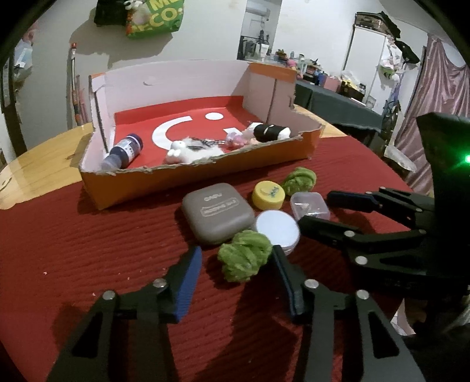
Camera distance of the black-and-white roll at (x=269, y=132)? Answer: I'd say 21.9cm.
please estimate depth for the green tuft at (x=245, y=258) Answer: The green tuft at (x=245, y=258) sits about 10.2cm away.
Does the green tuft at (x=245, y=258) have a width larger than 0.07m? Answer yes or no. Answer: No
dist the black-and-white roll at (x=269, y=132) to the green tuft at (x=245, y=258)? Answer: It comes to 17.5cm.
